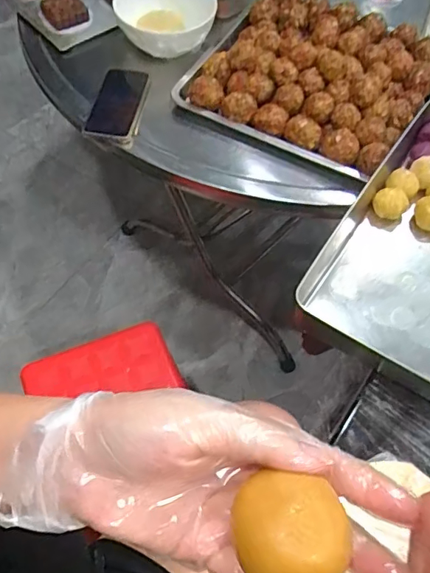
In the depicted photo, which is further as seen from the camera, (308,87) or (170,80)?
(170,80)

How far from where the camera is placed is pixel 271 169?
0.818 metres

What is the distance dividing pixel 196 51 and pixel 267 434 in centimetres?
87.6

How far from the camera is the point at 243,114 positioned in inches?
33.29

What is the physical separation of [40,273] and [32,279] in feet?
0.106

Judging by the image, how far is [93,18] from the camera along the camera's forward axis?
1018 mm

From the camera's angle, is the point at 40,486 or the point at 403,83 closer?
the point at 40,486

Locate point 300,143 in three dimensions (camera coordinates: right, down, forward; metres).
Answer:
(0.134, -0.222, 0.812)

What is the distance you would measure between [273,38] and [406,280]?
0.471 metres

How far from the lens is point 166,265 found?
1553 millimetres

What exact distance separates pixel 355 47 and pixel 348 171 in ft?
0.888

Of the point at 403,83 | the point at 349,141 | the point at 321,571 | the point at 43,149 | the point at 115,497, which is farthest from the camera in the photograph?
the point at 43,149

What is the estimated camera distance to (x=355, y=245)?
0.711 metres

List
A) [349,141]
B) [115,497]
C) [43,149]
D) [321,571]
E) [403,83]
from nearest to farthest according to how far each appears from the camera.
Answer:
1. [321,571]
2. [115,497]
3. [349,141]
4. [403,83]
5. [43,149]

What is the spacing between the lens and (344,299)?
26.33 inches

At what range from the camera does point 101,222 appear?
1754 millimetres

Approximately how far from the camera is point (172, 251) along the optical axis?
60.95 inches

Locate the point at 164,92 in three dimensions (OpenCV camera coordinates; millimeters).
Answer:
(-88, -336, 912)

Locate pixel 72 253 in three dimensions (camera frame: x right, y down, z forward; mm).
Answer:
(-467, -107, 1690)

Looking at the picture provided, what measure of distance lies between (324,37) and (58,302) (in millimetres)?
1091

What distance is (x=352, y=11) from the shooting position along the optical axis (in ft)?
3.170

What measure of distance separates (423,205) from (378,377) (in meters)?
0.264
